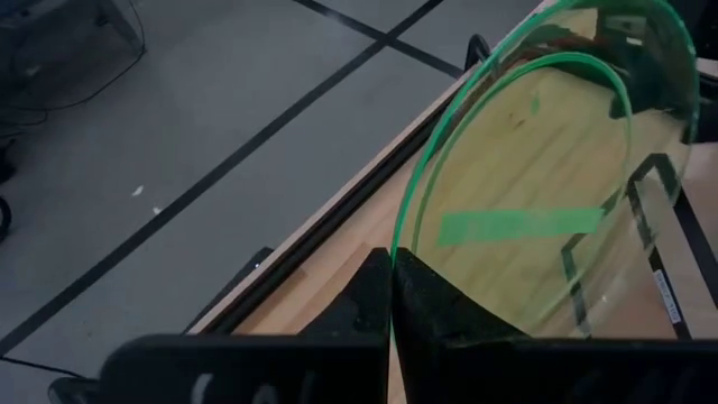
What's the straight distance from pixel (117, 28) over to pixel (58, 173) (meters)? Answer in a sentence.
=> The distance separating pixel (117, 28) and pixel (58, 173) is roughly 1.015 m.
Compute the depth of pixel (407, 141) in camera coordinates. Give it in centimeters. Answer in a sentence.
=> From the viewpoint of this photo, pixel (407, 141) is 51.7 cm away.
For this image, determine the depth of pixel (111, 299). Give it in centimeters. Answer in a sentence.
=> Along the camera's viewing axis, pixel (111, 299) is 140.7 cm out.
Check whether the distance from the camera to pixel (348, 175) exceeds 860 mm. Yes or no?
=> yes
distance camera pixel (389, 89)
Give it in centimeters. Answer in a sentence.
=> Along the camera's viewing axis, pixel (389, 89) is 185.3 cm out.
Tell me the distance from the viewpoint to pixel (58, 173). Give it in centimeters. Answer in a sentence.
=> The depth of pixel (58, 173) is 179.7 cm.
